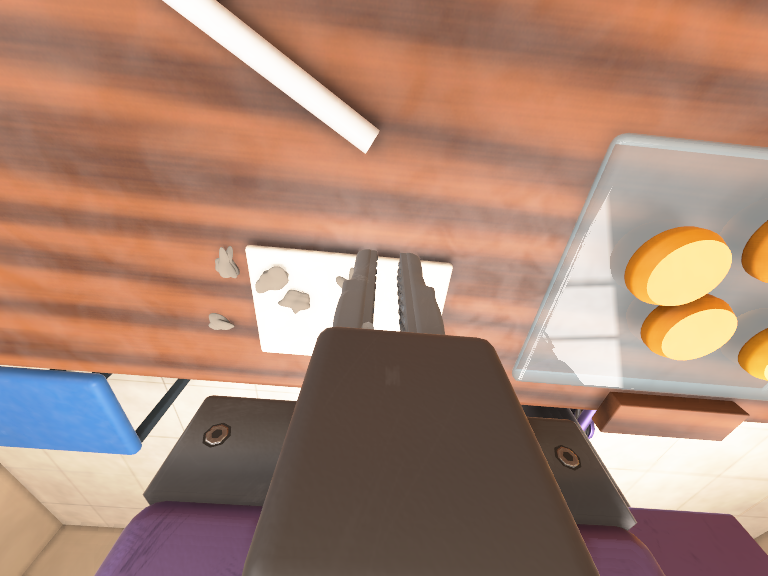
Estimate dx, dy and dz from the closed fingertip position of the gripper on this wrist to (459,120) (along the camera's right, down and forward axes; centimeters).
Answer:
(5.1, -10.4, 3.5)

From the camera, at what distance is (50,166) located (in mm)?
224

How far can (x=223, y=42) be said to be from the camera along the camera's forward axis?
0.566ft

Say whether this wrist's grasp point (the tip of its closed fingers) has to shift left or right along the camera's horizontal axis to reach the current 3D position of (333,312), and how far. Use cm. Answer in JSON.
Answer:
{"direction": "left", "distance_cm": 5.0}

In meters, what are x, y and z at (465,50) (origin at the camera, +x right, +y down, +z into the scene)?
(0.052, -0.151, 0.184)

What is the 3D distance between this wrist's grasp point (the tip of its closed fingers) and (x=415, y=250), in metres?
0.091

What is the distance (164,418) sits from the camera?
5.114 ft

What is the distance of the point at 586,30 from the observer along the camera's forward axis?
17.8cm

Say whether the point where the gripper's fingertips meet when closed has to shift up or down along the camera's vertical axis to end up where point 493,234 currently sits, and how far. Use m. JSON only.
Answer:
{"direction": "up", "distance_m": 0.032}

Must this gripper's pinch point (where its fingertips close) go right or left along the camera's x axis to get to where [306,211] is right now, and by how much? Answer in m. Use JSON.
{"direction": "left", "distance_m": 0.066}

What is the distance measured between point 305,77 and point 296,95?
0.012 m

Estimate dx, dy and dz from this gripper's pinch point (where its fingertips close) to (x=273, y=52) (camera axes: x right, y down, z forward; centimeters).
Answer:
(-6.9, -12.8, 0.7)

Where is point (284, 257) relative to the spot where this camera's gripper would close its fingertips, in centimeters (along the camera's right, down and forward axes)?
(-8.7, -1.2, 8.0)

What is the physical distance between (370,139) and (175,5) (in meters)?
0.129

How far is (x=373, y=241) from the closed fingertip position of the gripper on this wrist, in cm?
8.7

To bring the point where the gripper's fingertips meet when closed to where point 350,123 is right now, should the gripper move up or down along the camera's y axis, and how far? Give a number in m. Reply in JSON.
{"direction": "up", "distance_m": 0.094}

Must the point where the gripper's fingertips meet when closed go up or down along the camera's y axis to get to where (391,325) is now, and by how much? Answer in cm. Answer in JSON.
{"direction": "down", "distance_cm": 5.0}

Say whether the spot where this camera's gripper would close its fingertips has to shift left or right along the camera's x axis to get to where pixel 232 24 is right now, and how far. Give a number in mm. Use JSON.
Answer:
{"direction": "left", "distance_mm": 90}

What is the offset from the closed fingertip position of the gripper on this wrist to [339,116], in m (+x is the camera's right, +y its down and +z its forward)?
(-0.031, -0.098, 0.020)
